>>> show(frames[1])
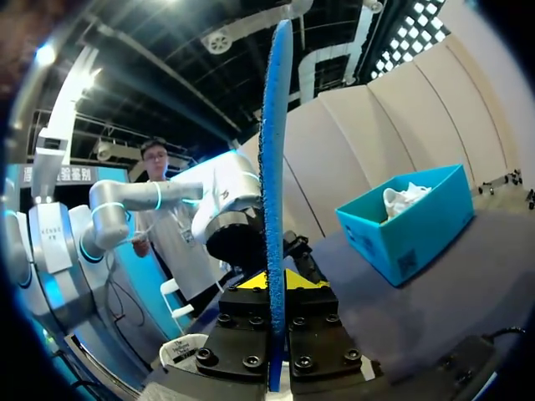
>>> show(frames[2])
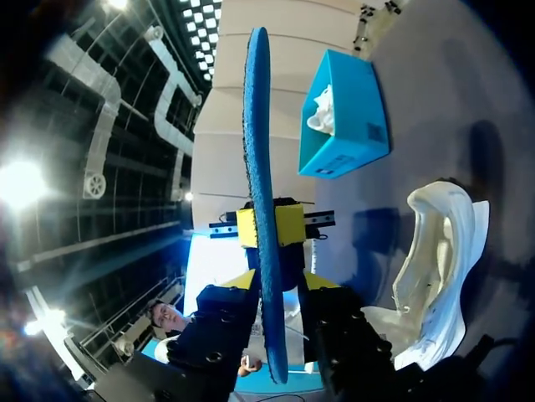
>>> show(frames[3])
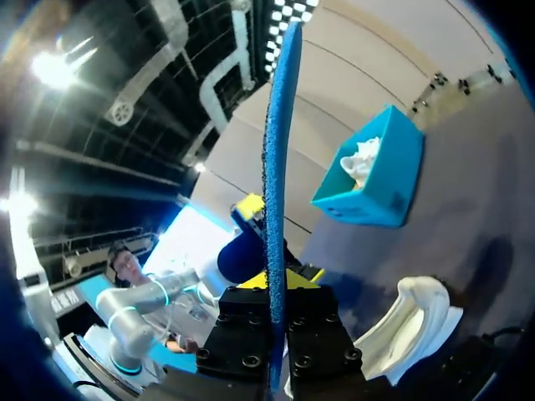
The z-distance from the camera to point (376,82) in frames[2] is 0.33 m.
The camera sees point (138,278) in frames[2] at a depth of 3.66 m.
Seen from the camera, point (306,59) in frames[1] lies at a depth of 3.71 m.
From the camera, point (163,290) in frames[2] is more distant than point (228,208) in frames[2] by 2.87 m.
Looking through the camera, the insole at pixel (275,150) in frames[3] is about 0.06 m away.
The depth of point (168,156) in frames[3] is 4.55 m.
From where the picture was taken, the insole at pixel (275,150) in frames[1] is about 0.06 m away.
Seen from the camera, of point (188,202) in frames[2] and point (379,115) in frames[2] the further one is point (188,202) in frames[2].
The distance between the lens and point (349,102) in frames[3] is 1.84 m.
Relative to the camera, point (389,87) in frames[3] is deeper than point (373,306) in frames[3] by 1.30 m.
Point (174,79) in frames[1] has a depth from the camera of 2.78 m.
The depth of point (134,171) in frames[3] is 3.51 m.
